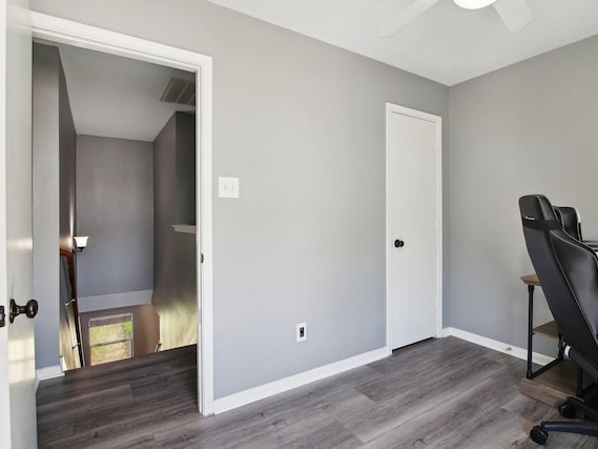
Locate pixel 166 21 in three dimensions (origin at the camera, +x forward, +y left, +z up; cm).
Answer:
(186, 73, 112)

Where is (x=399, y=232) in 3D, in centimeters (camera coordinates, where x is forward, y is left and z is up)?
(289, -88, -7)

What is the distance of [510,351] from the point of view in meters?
2.77

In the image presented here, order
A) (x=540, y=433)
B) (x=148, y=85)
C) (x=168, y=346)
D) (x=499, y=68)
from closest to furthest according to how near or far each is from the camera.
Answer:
(x=540, y=433), (x=499, y=68), (x=148, y=85), (x=168, y=346)

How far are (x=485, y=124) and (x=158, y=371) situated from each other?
3408 millimetres

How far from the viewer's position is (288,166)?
7.50ft

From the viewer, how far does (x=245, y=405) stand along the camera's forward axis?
2.09 m

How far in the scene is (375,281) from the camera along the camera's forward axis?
2724mm

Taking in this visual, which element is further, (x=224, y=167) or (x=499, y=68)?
(x=499, y=68)

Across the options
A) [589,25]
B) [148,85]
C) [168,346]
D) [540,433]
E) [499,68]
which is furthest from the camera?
[168,346]

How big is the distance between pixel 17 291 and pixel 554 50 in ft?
11.5

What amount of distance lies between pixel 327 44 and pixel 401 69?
807 mm

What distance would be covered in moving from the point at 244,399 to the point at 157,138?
4813 mm

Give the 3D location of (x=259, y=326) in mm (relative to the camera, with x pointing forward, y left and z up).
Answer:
(2185, 258, -664)

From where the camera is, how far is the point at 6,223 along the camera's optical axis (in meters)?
0.94

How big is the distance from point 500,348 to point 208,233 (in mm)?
2630

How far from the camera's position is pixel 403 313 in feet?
9.61

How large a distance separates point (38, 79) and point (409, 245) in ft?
10.6

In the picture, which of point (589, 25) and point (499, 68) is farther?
point (499, 68)

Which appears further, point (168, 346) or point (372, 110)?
point (168, 346)

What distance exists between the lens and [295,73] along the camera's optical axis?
230 centimetres

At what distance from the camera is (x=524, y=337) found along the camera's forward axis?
2.67 m

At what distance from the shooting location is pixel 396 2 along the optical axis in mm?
1945
